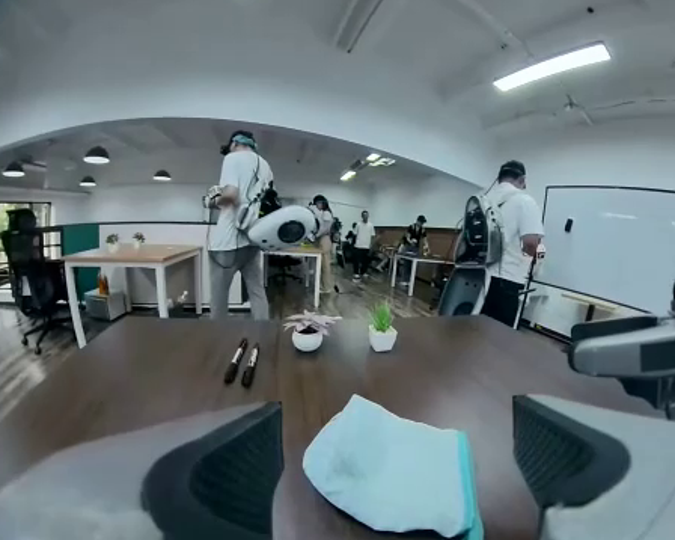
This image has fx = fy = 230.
So which is further, the point at (409, 210) or the point at (265, 389)?
The point at (409, 210), by depth.
how far away is the point at (380, 222) from the camera in this shot
A rough figure will do.
Approximately 531 cm.
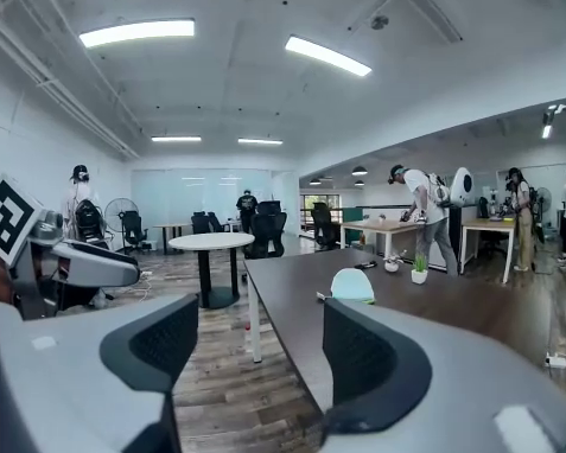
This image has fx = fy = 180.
So which is further, the point at (224, 125) or the point at (133, 236)?
The point at (224, 125), by depth.
how far away is the point at (323, 115) from the camera in this shot
A rough figure will do.
Approximately 424 cm.
